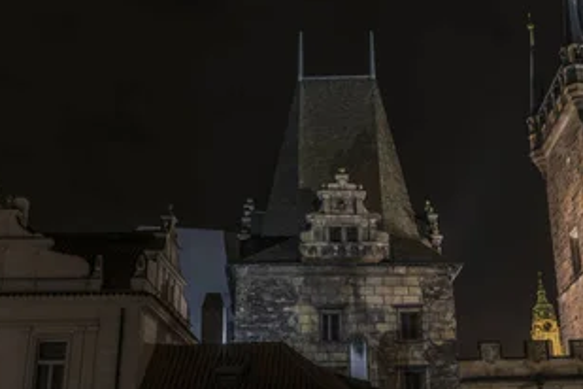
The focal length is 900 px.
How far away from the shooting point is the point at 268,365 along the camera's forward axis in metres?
23.8

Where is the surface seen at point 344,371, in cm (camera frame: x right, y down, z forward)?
(180, 596, 3059)

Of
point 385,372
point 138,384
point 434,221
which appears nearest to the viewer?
point 138,384

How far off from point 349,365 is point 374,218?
17.5ft

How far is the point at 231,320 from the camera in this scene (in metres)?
36.6

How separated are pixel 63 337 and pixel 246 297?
9430mm

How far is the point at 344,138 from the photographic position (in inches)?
1461

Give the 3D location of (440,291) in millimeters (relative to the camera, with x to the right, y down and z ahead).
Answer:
(5247, 3428, 31441)

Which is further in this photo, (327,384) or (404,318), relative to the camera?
(404,318)

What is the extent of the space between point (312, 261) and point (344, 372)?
159 inches

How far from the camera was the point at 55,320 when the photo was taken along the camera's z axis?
23.3 metres

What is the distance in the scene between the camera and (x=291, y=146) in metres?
37.8

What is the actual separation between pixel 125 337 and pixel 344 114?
17711 mm

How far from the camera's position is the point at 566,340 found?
37.0 meters

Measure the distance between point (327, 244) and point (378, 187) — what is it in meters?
4.18

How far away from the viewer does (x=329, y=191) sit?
107 ft

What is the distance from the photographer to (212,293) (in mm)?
34111

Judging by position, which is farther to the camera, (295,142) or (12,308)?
(295,142)

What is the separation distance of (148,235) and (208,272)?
11449 mm

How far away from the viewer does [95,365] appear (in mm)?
22865

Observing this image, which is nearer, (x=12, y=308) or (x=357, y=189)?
(x=12, y=308)

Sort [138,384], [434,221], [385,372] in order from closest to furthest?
[138,384] → [385,372] → [434,221]

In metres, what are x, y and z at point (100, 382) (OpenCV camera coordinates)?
(-4.59, 4.56, 22.67)
